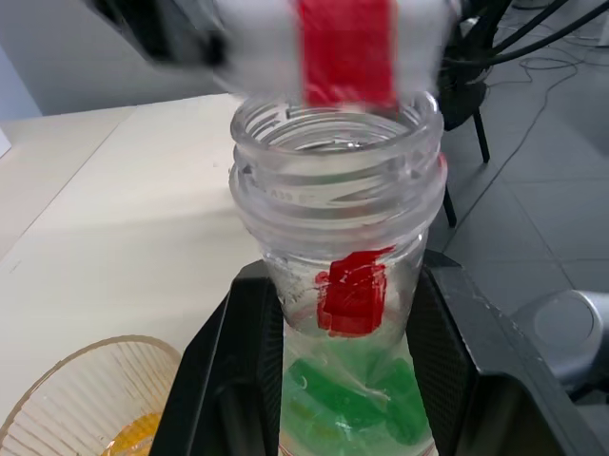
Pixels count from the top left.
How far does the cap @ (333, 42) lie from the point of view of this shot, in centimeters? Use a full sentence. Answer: Seen from the camera, the cap @ (333, 42) lies at a depth of 5.3 cm.
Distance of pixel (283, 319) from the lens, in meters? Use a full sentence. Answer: The camera sees pixel (283, 319) at a depth of 0.079 m.
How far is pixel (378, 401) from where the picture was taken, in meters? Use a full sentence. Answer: Pixel (378, 401) lies at roughly 0.092 m from the camera.
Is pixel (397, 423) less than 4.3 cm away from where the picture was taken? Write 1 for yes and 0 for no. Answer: 0
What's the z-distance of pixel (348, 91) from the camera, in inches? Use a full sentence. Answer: From the lens, pixel (348, 91) is about 2.2 in away.
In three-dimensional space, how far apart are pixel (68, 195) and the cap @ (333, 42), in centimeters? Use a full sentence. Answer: As the crow flies, pixel (68, 195) to the cap @ (333, 42) is 47.3 cm.
